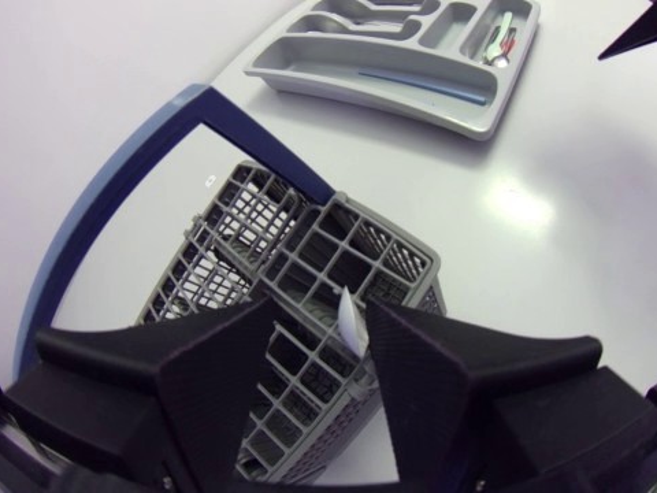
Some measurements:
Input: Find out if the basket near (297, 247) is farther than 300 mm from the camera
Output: no
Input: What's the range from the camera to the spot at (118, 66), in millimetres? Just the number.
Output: 418
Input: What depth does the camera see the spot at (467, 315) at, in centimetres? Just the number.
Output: 21.4
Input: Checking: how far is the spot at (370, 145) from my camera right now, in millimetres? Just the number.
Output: 311
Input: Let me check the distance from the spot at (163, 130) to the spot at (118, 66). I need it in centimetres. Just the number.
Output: 57.5
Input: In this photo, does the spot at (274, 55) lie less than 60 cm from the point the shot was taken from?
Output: yes
